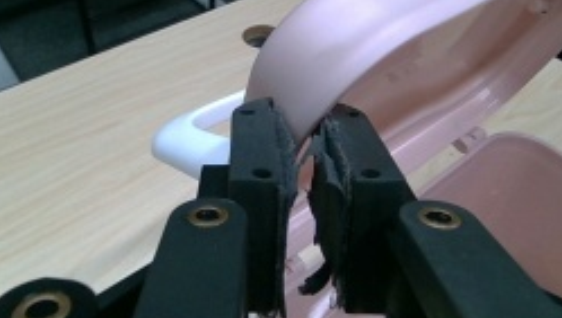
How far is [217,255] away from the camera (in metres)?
0.06

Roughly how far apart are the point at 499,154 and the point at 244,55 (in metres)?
0.32

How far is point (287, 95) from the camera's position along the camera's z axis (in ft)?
0.35

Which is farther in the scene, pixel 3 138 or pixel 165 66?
pixel 165 66

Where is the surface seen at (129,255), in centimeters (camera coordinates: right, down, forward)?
(-11.5, 7.3, 37.4)

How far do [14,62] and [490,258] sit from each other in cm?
170.1

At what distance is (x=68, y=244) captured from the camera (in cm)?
37.6

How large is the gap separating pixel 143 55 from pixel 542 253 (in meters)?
0.43

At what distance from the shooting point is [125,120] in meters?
0.47

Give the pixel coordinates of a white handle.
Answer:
[188, 131]

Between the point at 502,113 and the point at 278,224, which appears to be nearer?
the point at 278,224

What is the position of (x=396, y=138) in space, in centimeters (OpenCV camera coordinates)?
(6.2, -1.2, 27.2)

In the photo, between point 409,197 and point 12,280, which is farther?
point 12,280

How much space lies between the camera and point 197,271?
0.198 ft

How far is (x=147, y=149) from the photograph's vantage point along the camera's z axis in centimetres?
44.7

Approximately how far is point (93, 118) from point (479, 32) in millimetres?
361

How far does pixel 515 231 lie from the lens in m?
0.34

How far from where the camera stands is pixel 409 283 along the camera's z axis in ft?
0.23
